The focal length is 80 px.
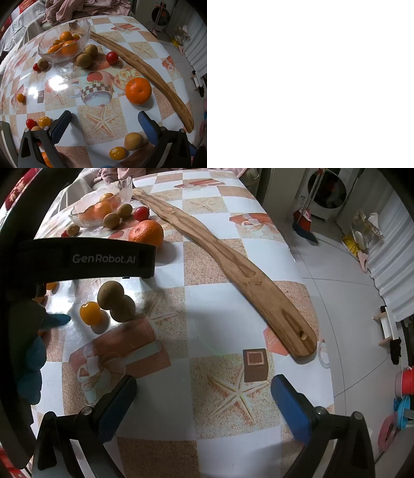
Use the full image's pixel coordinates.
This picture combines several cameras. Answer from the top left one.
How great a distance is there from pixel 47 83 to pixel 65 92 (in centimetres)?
5.3

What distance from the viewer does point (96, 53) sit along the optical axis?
0.467ft

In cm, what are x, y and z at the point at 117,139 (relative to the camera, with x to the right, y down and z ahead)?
(2.0, 7.5, 9.9)

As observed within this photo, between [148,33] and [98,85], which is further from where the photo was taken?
[148,33]

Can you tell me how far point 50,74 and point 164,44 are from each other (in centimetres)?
167.3

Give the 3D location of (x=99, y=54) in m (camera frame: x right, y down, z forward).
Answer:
(-0.009, -0.069, 0.155)

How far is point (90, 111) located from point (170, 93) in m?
0.146

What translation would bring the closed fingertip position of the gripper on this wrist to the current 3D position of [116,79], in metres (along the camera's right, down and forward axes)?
(0.020, -0.049, 0.003)

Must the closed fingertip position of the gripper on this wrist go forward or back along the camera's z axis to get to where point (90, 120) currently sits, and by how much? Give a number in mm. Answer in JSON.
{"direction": "back", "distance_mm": 21}

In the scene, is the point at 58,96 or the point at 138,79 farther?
the point at 58,96

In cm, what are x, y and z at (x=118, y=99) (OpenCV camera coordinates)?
(2.2, 1.7, 12.1)

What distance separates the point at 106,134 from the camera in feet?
0.333

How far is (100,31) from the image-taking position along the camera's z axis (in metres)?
0.191

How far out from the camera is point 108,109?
115mm

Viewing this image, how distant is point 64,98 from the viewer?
0.399ft

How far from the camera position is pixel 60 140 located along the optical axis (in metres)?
0.095

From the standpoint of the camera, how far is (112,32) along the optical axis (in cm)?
18.9

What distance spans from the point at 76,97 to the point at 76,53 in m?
0.081

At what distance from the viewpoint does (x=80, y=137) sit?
0.099 meters

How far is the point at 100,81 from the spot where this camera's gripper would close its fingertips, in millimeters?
47

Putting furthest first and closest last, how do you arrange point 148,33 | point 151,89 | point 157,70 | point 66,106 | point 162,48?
point 148,33 > point 162,48 > point 157,70 > point 66,106 > point 151,89

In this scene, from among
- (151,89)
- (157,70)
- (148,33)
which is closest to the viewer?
(151,89)

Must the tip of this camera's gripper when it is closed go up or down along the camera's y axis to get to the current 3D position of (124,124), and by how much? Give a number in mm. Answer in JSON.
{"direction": "down", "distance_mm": 19}

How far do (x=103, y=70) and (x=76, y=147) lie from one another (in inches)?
5.40

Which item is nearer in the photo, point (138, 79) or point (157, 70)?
point (138, 79)

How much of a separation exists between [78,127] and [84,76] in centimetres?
8.5

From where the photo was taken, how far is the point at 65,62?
14.9cm
